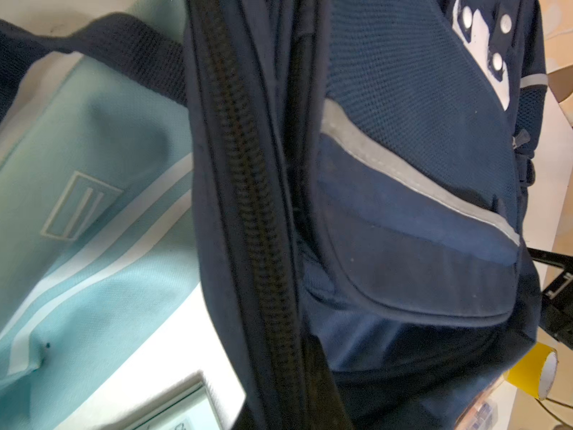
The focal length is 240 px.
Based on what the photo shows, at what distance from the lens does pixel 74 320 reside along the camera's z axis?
129 mm

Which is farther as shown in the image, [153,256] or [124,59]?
[153,256]

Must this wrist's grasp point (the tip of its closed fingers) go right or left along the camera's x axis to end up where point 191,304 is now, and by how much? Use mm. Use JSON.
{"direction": "left", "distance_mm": 71}

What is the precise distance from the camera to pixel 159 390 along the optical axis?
0.556ft

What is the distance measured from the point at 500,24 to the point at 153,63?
0.24 meters

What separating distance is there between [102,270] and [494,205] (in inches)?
9.58

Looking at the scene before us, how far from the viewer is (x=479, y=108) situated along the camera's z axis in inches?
6.17

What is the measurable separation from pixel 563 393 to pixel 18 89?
87.5 cm

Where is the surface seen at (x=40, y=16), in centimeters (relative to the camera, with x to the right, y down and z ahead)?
(-11.5, -8.7, 11.5)

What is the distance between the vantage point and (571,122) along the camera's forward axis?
0.50 meters

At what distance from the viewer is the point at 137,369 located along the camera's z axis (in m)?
0.16

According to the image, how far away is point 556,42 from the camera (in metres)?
0.37

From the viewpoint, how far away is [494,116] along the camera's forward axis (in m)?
0.17

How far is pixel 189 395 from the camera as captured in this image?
17.8 cm

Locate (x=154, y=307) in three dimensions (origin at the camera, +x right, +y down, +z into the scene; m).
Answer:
(-0.082, 0.054, 0.153)

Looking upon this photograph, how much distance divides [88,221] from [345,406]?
16.9 centimetres

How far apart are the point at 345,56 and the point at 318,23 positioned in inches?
0.62

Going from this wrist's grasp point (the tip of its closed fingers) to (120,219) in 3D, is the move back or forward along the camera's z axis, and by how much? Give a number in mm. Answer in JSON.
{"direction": "forward", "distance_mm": 25}

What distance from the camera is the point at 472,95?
0.15 m

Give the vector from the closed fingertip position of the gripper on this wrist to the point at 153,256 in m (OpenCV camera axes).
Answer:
(-0.080, -0.028, 0.046)

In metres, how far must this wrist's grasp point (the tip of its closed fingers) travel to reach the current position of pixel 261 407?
0.04

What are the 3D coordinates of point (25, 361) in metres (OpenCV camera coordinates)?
(-0.128, 0.067, 0.121)

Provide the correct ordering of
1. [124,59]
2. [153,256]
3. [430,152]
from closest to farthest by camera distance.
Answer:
[124,59] → [430,152] → [153,256]

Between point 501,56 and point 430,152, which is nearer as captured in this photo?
point 430,152

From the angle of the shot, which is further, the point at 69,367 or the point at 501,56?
the point at 501,56

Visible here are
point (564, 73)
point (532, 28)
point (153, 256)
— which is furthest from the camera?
point (564, 73)

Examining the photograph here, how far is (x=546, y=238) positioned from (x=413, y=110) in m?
0.61
